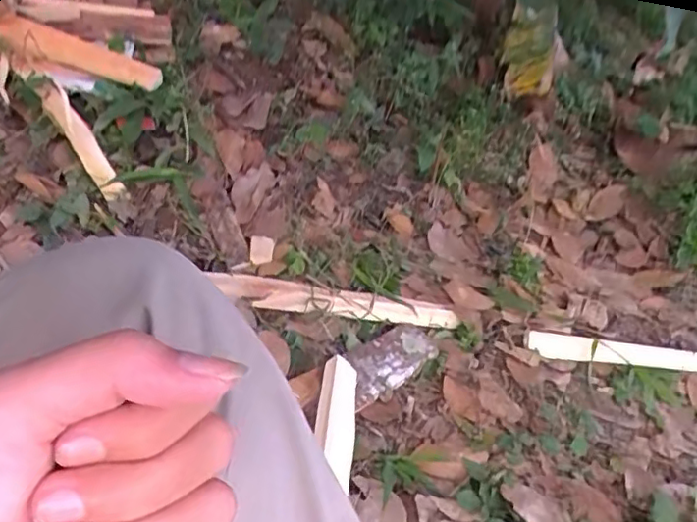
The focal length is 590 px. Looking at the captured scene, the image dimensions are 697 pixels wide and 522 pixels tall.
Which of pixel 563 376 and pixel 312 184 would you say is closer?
pixel 563 376

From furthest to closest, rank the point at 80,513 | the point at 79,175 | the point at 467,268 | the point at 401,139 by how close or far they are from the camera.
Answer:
the point at 401,139
the point at 467,268
the point at 79,175
the point at 80,513

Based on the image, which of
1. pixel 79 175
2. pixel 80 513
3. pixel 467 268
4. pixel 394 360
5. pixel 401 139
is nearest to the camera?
pixel 80 513

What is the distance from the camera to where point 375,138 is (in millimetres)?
1246

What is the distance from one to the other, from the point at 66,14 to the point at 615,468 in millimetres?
1233

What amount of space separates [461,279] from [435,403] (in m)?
0.288

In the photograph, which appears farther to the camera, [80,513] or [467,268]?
[467,268]

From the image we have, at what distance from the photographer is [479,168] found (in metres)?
1.234

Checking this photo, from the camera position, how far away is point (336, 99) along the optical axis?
123.9 cm

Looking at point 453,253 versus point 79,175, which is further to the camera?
point 453,253

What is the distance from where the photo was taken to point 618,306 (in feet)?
3.581

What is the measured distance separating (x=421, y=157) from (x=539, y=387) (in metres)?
0.540

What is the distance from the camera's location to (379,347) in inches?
36.30

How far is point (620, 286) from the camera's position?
1.138 meters

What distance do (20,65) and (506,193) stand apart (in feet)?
3.127

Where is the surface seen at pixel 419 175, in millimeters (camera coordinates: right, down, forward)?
(148, -179, 1234)

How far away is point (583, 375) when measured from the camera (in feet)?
3.065

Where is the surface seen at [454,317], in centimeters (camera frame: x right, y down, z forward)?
(17.6, 9.4, 98.9)

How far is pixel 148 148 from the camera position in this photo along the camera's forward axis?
3.611 ft

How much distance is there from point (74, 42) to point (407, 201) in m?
0.699

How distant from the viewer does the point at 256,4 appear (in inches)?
49.40

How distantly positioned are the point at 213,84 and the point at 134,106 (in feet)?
0.792

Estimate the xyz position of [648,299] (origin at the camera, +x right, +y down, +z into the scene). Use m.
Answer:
(0.558, 0.072, 1.102)
